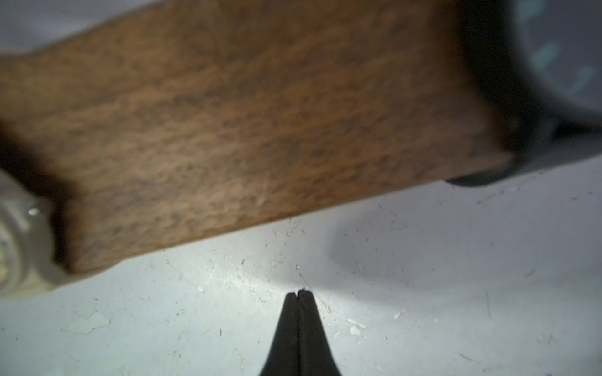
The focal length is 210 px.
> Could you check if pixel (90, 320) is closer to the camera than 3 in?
no
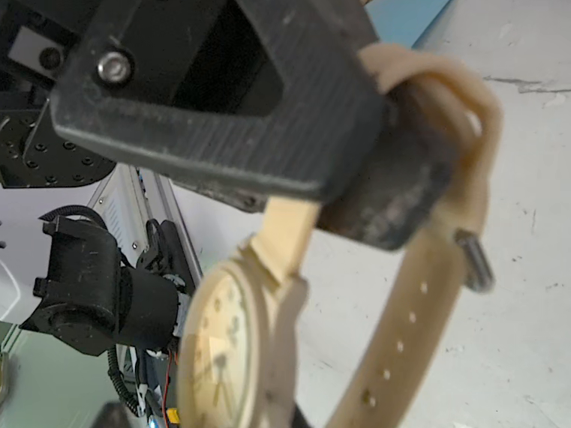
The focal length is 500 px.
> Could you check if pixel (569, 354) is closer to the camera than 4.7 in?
no
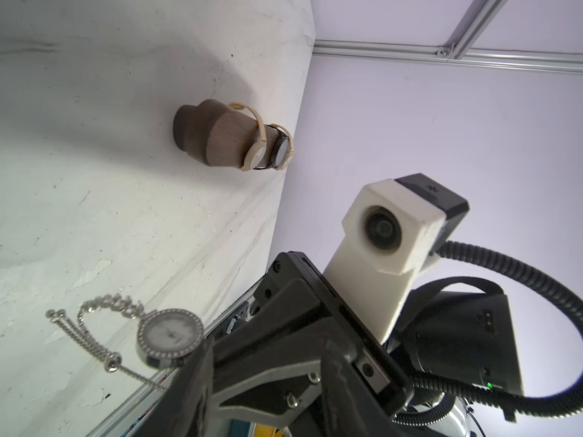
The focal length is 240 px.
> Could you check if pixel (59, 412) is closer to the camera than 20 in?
yes
